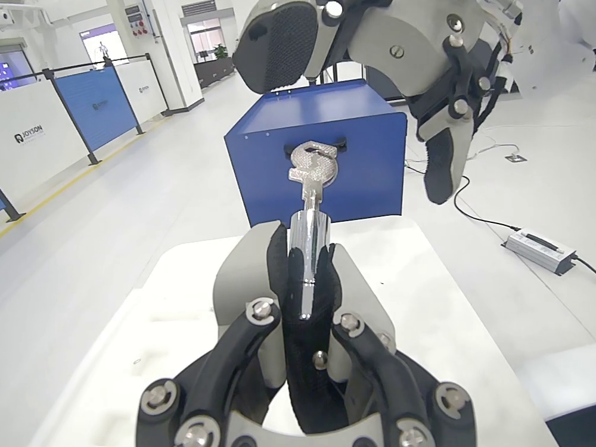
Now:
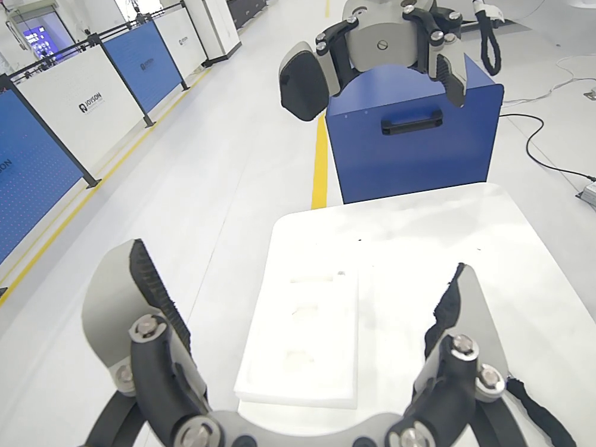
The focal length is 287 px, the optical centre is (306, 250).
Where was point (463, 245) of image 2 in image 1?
[366, 279]
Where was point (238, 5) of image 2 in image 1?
[206, 68]
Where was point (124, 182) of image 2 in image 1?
[49, 217]
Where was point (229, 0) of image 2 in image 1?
[198, 63]
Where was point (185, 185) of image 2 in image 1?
[115, 223]
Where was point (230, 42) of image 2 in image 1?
[193, 96]
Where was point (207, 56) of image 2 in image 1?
[168, 107]
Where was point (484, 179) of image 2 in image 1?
[397, 213]
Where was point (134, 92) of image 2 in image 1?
[82, 129]
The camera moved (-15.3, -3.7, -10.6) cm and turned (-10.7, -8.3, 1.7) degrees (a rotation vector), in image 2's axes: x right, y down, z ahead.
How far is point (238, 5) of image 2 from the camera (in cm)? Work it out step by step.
In image 1: (206, 68)
Lens distortion: too large to triangulate
Depth by eye: about 610.2 cm
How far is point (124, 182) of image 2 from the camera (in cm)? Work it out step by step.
In image 1: (49, 217)
Lens distortion: too large to triangulate
Depth by eye: about 287.0 cm
